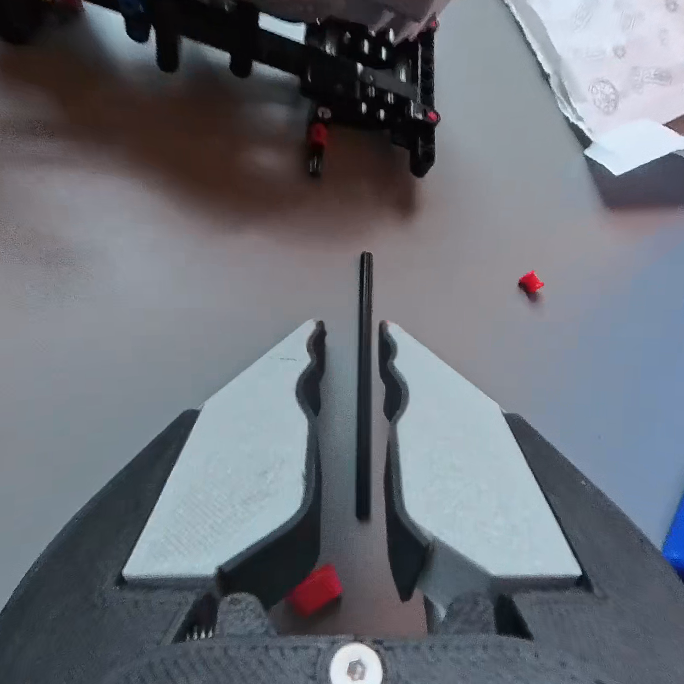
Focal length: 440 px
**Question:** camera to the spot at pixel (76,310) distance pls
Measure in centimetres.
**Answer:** ~14.3 cm

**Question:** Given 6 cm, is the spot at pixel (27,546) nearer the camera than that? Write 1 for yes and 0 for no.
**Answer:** 0

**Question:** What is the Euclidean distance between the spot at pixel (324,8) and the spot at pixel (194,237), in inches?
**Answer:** ~3.3 in

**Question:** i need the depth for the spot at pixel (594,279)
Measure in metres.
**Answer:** ~0.200 m

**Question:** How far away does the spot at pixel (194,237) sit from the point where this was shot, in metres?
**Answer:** ~0.160 m

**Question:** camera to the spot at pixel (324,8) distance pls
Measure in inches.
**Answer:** ~5.7 in

